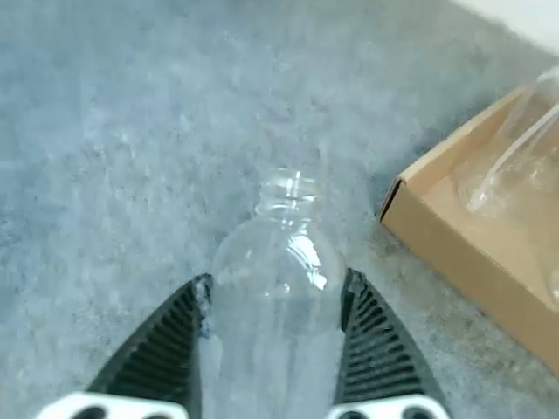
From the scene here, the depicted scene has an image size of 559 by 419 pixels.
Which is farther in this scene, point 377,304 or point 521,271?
point 521,271

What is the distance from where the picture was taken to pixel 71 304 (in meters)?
0.193

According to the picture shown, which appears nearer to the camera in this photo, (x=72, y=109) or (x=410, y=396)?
(x=410, y=396)

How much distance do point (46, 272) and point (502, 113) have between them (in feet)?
0.965

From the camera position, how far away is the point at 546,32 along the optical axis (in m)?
0.384

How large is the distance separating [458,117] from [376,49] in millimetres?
102

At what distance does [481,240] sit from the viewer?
24.0 cm

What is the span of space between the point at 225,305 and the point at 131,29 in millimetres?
307

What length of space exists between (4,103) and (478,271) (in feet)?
1.041

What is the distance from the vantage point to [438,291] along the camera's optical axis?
21.8 cm

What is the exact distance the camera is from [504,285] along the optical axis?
190mm

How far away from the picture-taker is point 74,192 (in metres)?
0.232

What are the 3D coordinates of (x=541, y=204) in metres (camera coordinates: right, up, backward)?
(0.167, 0.003, -0.262)

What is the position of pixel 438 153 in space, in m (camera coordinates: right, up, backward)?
(0.085, 0.032, -0.225)

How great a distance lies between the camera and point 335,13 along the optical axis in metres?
0.389

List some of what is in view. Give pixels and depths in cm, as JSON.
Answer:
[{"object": "bottle", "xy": [275, 289], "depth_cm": 12.5}]

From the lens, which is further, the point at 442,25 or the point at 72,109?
the point at 442,25

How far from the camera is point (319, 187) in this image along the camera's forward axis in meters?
0.254
